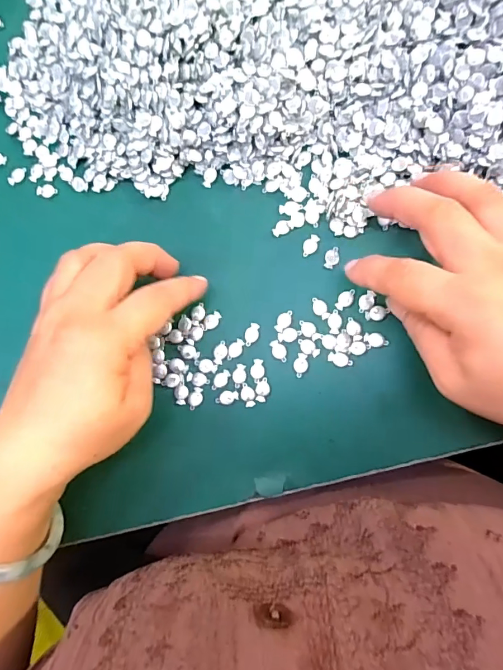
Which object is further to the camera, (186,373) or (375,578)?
(186,373)

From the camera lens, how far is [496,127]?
0.781ft

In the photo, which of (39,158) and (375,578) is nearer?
(375,578)

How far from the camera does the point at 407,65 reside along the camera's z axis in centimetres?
24.8

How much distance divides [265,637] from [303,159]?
246mm

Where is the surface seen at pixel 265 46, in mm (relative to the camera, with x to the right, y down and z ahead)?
(8, -166, 251)

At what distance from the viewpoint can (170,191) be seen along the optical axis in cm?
28.1

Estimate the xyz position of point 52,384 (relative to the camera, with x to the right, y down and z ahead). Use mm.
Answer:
(-91, 23, 201)

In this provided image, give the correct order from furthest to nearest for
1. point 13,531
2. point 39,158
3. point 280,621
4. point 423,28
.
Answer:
point 39,158, point 423,28, point 13,531, point 280,621

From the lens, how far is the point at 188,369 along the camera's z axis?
270 millimetres

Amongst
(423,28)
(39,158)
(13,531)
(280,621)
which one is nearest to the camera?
(280,621)

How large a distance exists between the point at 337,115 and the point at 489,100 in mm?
81

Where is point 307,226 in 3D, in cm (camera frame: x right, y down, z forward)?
(3.4, -6.7, 26.9)

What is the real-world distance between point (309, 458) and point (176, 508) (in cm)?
8.7

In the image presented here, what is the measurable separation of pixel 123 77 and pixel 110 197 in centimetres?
7.0

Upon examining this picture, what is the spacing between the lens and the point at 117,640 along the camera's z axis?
17.1 cm

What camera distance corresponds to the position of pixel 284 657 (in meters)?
0.149

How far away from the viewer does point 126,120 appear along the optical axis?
0.883 ft

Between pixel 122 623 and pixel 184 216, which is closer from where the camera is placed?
pixel 122 623

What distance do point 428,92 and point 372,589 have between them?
25.2 centimetres

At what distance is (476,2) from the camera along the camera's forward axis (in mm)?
235

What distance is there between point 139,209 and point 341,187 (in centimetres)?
12.8

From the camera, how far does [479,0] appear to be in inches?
9.23
